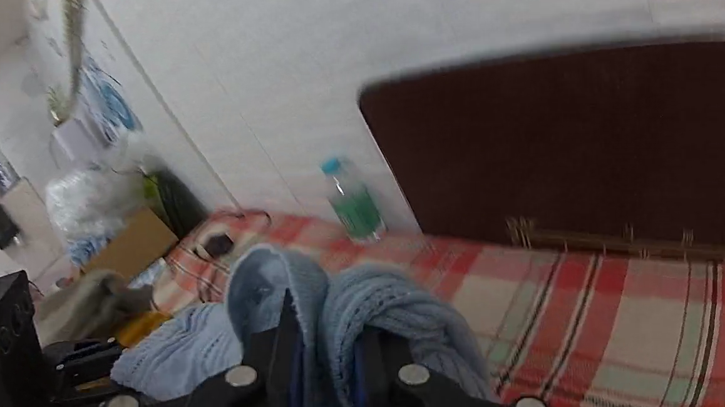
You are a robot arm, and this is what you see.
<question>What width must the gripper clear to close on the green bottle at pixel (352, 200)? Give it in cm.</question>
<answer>about 6.5 cm</answer>
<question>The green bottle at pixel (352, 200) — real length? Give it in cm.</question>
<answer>about 15.5 cm</answer>
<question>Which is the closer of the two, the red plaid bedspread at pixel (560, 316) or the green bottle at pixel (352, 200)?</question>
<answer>the red plaid bedspread</answer>
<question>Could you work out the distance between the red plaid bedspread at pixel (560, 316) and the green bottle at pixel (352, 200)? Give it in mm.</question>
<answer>about 368 mm</answer>
